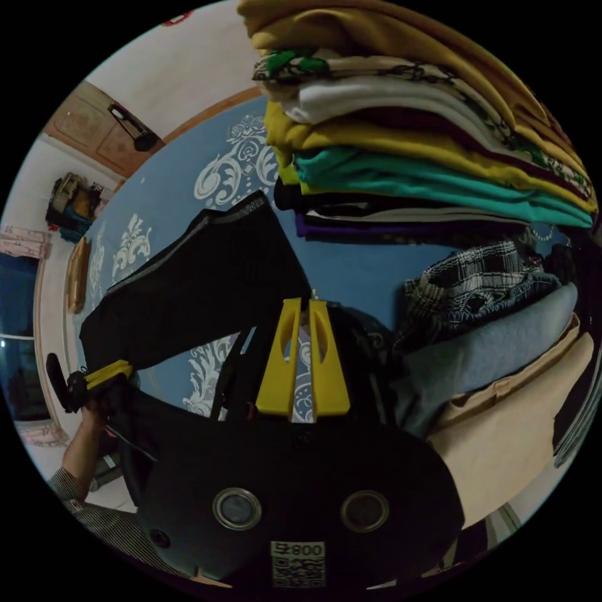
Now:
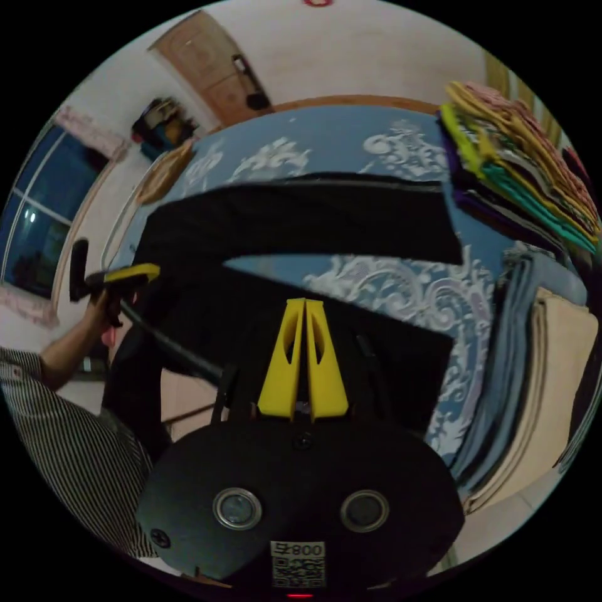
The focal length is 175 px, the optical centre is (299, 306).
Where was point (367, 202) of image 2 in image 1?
[197, 295]
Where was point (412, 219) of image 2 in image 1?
[246, 298]
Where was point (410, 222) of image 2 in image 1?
[243, 306]
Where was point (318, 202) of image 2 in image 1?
[163, 310]
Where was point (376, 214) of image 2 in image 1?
[207, 309]
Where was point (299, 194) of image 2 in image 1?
[149, 301]
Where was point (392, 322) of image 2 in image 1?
hidden
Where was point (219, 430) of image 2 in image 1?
on the gripper
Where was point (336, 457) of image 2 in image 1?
on the gripper
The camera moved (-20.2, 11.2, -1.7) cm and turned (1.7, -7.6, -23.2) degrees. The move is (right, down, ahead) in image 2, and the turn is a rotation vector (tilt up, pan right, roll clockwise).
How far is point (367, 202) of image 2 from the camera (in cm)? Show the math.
Same point in image 1: (197, 295)
Lens distortion: too large to triangulate
Estimated depth ≈ 24.4 cm
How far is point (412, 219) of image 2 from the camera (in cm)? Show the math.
Same point in image 1: (246, 298)
Lens distortion: too large to triangulate
Estimated depth ≈ 21.8 cm
